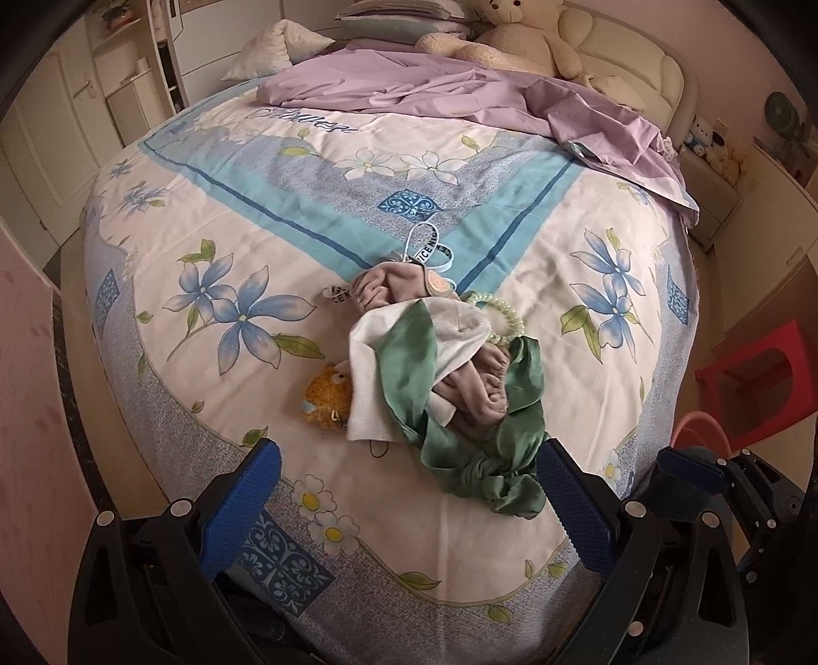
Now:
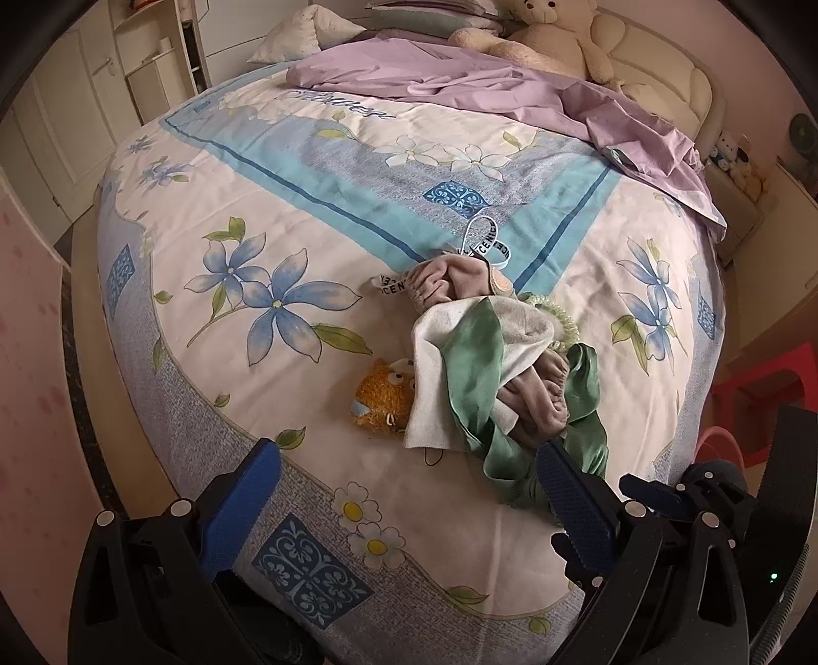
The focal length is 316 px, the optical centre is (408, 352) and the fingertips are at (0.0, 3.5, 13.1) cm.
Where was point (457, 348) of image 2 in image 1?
[390, 348]
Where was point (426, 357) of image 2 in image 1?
[360, 357]
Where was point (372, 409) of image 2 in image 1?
[318, 407]
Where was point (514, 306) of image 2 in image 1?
[447, 305]
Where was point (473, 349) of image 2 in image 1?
[405, 348]
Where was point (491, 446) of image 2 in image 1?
[426, 437]
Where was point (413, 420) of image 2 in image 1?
[353, 415]
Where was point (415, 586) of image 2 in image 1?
[370, 572]
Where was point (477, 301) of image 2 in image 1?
[412, 303]
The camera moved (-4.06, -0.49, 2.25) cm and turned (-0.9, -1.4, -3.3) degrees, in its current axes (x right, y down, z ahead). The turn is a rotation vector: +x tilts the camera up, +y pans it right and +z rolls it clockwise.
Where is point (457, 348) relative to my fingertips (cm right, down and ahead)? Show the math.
In image 1: (390, 348)
Lens distortion: small
Corrected for the turn = (390, 348) rotated by (0.9, 1.4, 3.3) degrees = (398, 342)
Disparity in x = 398 - 457 = -59 px
Pixels from centre = 398 - 408 = -10 px
Depth = (focal length * move right - pixels from centre * move ahead) / disparity = (316 * (-4.06) - (-10) * 2.25) / (-59) = (-1282.96 - (-22.5)) / (-59) = -1260.46 / (-59) = 21.4 cm
Right of the camera = (x - centre x) * depth / focal length = (457 - 408) * 21.4 / 316 = 3.3 cm
Down from the camera = (y - centre y) * depth / focal length = (348 - 352) * 21.4 / 316 = -0.3 cm
Offset = (right, down, depth) - fingertips = (3.3, -0.3, 21.4) - (0.0, 3.5, 13.1) = (3.3, -3.8, 8.3) cm
Between the fingers? no
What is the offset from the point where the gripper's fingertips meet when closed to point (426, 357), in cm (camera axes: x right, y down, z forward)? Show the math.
In image 1: (360, 357)
Lens distortion: small
Corrected for the turn = (360, 357) rotated by (0.9, 1.4, 3.3) degrees = (368, 349)
Disparity in x = 368 - 426 = -58 px
Pixels from centre = 368 - 408 = -40 px
Depth = (focal length * move right - pixels from centre * move ahead) / disparity = (316 * (-4.06) - (-40) * 2.25) / (-58) = (-1282.96 - (-90)) / (-58) = -1192.96 / (-58) = 20.6 cm
Right of the camera = (x - centre x) * depth / focal length = (426 - 408) * 20.6 / 316 = 1.2 cm
Down from the camera = (y - centre y) * depth / focal length = (357 - 352) * 20.6 / 316 = 0.3 cm
Offset = (right, down, depth) - fingertips = (1.2, 0.3, 20.6) - (0.0, 3.5, 13.1) = (1.2, -3.2, 7.5) cm
Between the fingers? no
